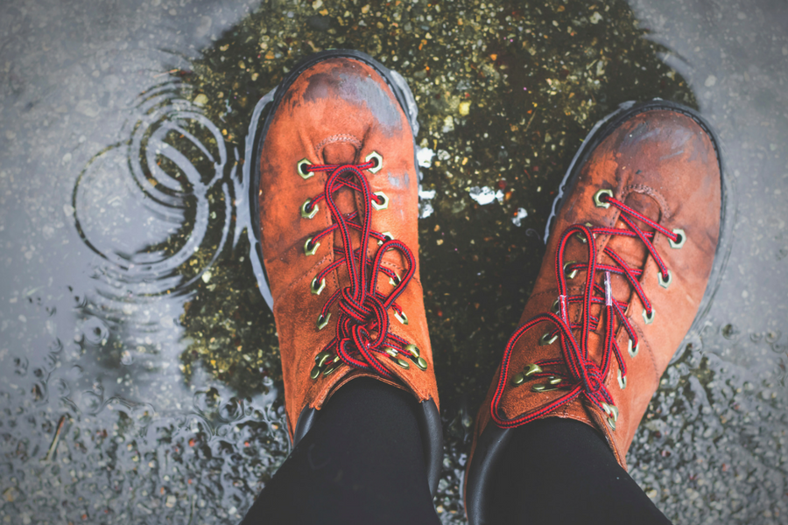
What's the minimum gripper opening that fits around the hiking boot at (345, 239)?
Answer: Approximately 9.4 cm.
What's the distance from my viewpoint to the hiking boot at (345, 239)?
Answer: Approximately 28.9 cm.
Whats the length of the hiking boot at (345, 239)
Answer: Approximately 27.0 cm.
